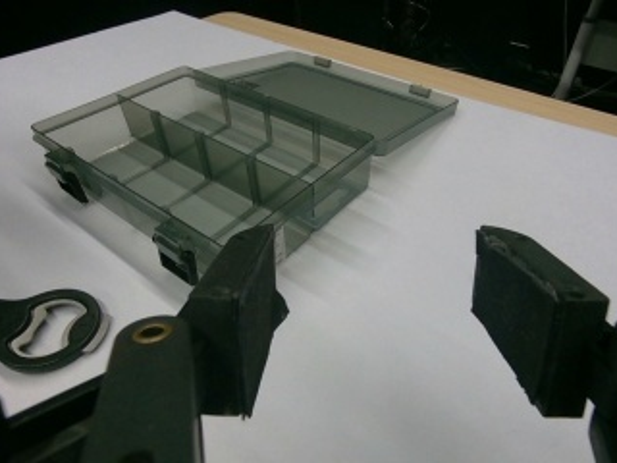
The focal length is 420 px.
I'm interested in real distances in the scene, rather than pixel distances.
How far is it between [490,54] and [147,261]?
1.869 metres

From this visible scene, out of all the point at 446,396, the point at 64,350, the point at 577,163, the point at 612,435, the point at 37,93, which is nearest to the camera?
the point at 612,435

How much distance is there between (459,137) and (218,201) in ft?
0.656

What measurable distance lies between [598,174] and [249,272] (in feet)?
1.033

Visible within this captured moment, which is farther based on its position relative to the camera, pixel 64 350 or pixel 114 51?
pixel 114 51

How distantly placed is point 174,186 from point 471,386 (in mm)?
231

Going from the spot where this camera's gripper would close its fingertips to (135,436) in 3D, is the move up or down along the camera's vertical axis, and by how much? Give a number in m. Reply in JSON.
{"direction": "down", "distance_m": 0.017}

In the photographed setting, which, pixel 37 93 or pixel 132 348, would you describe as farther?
pixel 37 93

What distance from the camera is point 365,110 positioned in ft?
1.218

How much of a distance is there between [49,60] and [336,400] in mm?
493

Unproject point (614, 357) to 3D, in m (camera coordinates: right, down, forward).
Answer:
(0.048, 0.020, 0.062)

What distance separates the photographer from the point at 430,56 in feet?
5.945

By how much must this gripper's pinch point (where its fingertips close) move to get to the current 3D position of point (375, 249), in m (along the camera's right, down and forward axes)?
(0.023, 0.005, 0.141)

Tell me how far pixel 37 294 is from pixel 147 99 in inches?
7.04

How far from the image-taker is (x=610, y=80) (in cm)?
147.1

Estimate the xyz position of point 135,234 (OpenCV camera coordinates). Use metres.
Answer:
(-0.108, 0.002, 0.272)

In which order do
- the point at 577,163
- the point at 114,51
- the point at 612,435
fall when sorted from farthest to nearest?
1. the point at 114,51
2. the point at 577,163
3. the point at 612,435

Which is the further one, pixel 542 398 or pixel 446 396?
pixel 446 396

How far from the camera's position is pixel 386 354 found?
20.2cm

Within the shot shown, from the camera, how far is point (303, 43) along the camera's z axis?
1.842ft

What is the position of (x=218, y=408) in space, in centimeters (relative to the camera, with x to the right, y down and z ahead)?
(-1.6, 3.2, 7.6)

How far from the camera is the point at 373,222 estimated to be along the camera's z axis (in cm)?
26.9

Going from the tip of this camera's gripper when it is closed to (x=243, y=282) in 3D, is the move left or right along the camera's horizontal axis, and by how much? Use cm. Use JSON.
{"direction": "left", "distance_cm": 2.9}

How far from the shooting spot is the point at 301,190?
0.232 m

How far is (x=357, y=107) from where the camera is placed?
1.238 ft

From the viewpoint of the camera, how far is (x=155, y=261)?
0.254 meters

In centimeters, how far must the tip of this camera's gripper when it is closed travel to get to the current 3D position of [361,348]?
10.7
